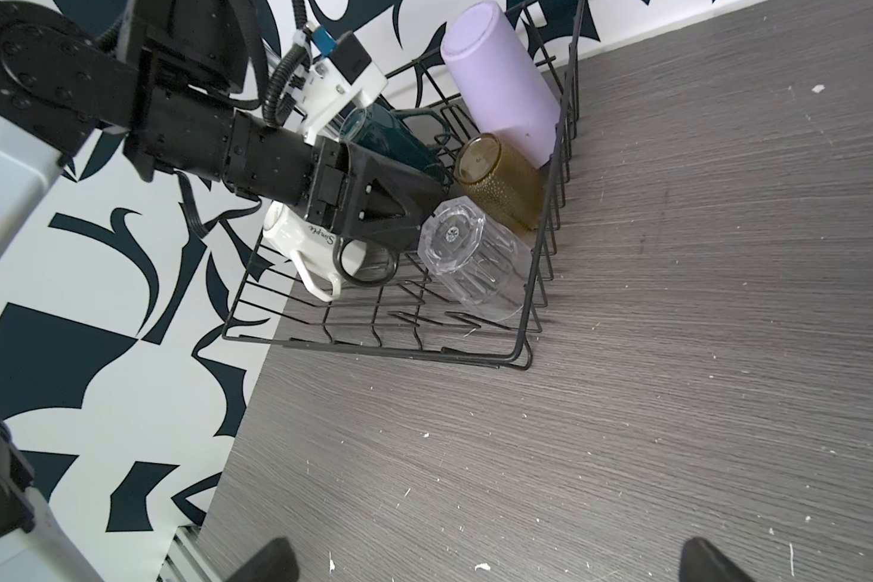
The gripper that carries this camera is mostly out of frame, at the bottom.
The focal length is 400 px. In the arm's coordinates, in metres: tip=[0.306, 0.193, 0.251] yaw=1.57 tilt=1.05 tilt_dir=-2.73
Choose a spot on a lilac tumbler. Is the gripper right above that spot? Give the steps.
Lilac tumbler: pixel (505, 91)
Where the gripper would land: (703, 547)
Offset right in the image ≈ -0.071 m
Offset up in the image ≈ 0.337 m
Image right, in the arm's axes = (cos(yaw), sin(yaw)) = (cos(1.57), sin(1.57)) = (0.001, 1.000)
Image up, in the arm's axes = (-sin(yaw), cos(yaw)) = (-1.000, 0.001)
Move = offset right × image right + offset up × image up = -0.071 × (0.001, 1.000) + 0.337 × (-1.000, 0.001) = (-0.337, -0.071) m
Target = tip + move = (0.306, 0.193) + (-0.337, -0.071) = (-0.031, 0.122) m
Length of the move = √((-0.337)² + (-0.071)²) = 0.344 m
Lined up (within 0.02 m)? 0.344 ≥ 0.02, so no
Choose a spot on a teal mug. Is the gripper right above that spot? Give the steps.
Teal mug: pixel (373, 126)
Where the gripper would land: (703, 547)
Offset right in the image ≈ -0.220 m
Offset up in the image ≈ 0.372 m
Image right, in the arm's axes = (cos(yaw), sin(yaw)) = (cos(1.57), sin(1.57)) = (0.001, 1.000)
Image up, in the arm's axes = (-sin(yaw), cos(yaw)) = (-1.000, 0.001)
Move = offset right × image right + offset up × image up = -0.220 × (0.001, 1.000) + 0.372 × (-1.000, 0.001) = (-0.372, -0.220) m
Target = tip + move = (0.306, 0.193) + (-0.372, -0.220) = (-0.066, -0.027) m
Length of the move = √((-0.372)² + (-0.220)²) = 0.432 m
Lined up (within 0.02 m)? 0.432 ≥ 0.02, so no
